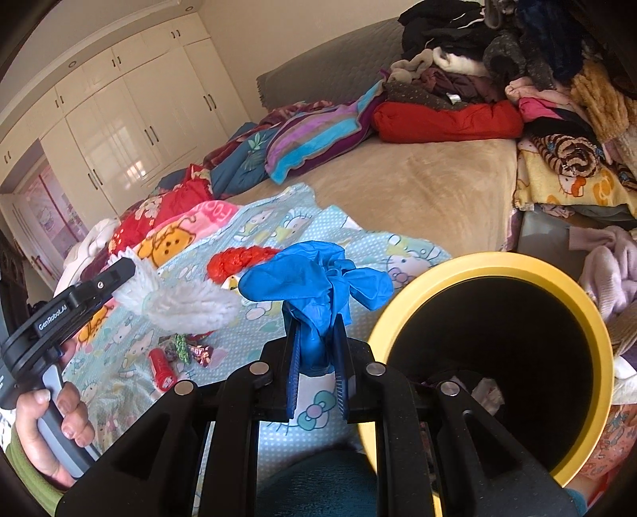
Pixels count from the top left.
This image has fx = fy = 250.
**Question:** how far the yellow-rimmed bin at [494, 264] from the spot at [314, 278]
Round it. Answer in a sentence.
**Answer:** Between the yellow-rimmed bin at [494, 264] and the spot at [314, 278], the distance is 22 cm.

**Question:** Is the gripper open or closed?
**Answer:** The gripper is closed on a crumpled blue item.

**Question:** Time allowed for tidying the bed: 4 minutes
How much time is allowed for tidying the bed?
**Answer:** The time allowed for tidying the bed is 4 minutes.

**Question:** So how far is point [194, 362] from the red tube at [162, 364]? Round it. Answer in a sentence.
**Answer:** The 3D distance between point [194, 362] and the red tube at [162, 364] comes to 6 cm.

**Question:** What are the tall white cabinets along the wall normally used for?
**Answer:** They are normally used for storing clothes and other household belongings.

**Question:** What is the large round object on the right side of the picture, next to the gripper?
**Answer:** It is an open bin with a yellow rim and a dark inside.

